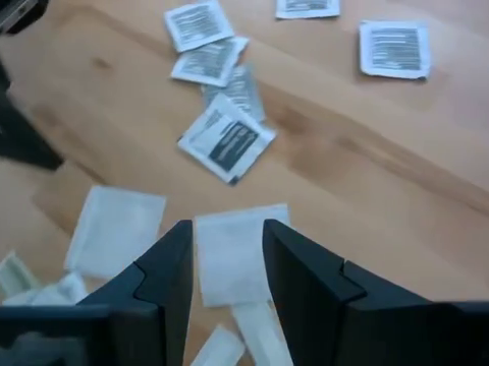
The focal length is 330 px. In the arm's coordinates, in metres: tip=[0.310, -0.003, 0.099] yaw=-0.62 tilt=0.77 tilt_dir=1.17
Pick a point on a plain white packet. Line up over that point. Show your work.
Plain white packet: pixel (231, 255)
Spot straight below the gripper: (256, 276)
Gap right in the image ≈ -0.016 m
Gap up in the image ≈ 0.013 m
Image right, in the arm's axes = (cos(yaw), sin(yaw)) = (cos(-0.62), sin(-0.62)) = (0.814, -0.581)
Image up, in the arm's axes = (-sin(yaw), cos(yaw)) = (0.581, 0.814)
Move = gap right · image right + gap up · image up = -0.016 · (0.814, -0.581) + 0.013 · (0.581, 0.814) = (-0.005, 0.020) m
Goal = tip + move = (0.310, -0.003) + (-0.005, 0.020) = (0.305, 0.017) m
Length of the move = √((-0.005)² + 0.020²) = 0.021 m
Lined up before moving (within 0.02 m)? 0.021 ≥ 0.02, so no
